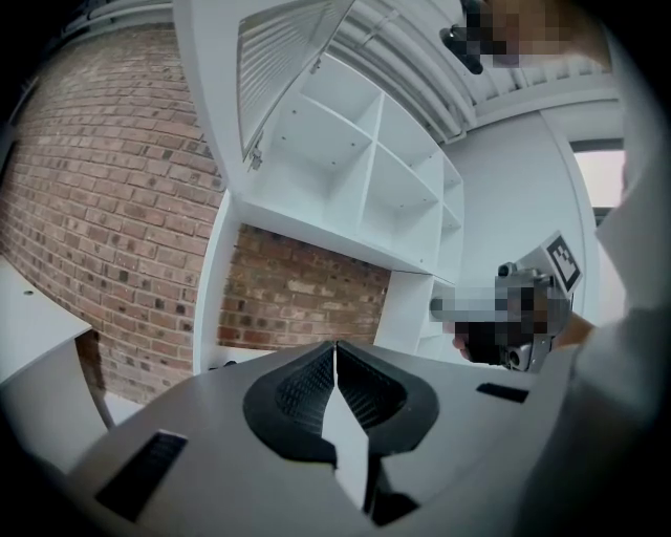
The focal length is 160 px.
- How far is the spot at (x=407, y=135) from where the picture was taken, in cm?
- ~58.9 centimetres.
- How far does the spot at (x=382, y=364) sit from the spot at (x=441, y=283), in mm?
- ~725 millimetres.
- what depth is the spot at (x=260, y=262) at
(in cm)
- ~55.6 centimetres.
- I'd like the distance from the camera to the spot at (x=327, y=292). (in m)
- ~0.702 metres.
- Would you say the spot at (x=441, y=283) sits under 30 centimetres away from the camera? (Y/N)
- N.
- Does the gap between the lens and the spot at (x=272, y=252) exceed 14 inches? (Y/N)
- Y.
